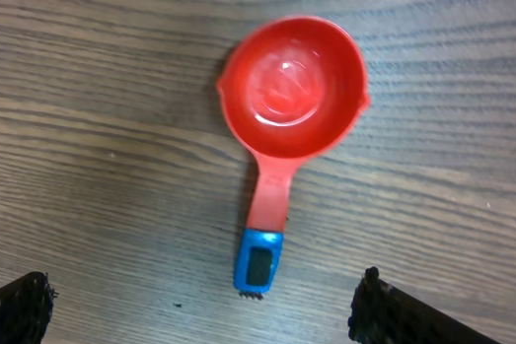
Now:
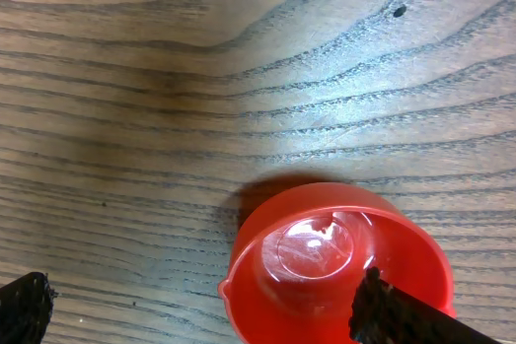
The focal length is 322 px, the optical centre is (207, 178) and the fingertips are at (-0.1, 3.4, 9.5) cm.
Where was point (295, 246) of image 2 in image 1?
[270, 84]
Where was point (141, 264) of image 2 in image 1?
[160, 106]
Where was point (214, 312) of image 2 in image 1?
[213, 146]
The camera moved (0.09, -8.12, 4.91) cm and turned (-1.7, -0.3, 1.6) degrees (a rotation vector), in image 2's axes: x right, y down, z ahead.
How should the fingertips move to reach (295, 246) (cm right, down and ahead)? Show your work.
In image 1: (270, 84)
Lens distortion: small
With the camera's turn undone = (270, 84) rotated by (1.7, 0.3, -1.6) degrees = (270, 72)
Parallax in y = 72 - 246 = -174 px
Pixels from centre = 72 - 178 = -106 px
Depth = (focal length · move down - pixels from centre · move ahead) / parallax = (322 · (-8.12) - (-106) · 4.91) / (-174) = (-2614.64 - (-520.46)) / (-174) = -2094.18 / (-174) = 12.0 cm
Right of the camera = (x - centre x) · depth / focal length = (295 - 207) · 12.0 / 322 = 3.3 cm
Down from the camera = (y - centre y) · depth / focal length = (246 - 178) · 12.0 / 322 = 2.5 cm
Offset = (right, down, depth) - fingertips = (3.3, 2.5, 12.0) - (-0.1, 3.4, 9.5) = (3.4, -0.9, 2.5) cm
Is that point where the fingertips would close? no
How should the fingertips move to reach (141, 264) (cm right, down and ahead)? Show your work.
In image 1: (160, 106)
Lens distortion: small
With the camera's turn undone = (160, 106) rotated by (1.7, 0.3, -1.6) degrees = (159, 97)
Parallax in y = 97 - 264 = -167 px
Pixels from centre = 97 - 178 = -81 px
Depth = (focal length · move down - pixels from centre · move ahead) / parallax = (322 · (-8.12) - (-81) · 4.91) / (-167) = (-2614.64 - (-397.71)) / (-167) = -2216.93 / (-167) = 13.3 cm
Right of the camera = (x - centre x) · depth / focal length = (141 - 207) · 13.3 / 322 = -2.7 cm
Down from the camera = (y - centre y) · depth / focal length = (264 - 178) · 13.3 / 322 = 3.6 cm
Offset = (right, down, depth) - fingertips = (-2.7, 3.6, 13.3) - (-0.1, 3.4, 9.5) = (-2.6, 0.2, 3.8) cm
Is that point where the fingertips would close? no
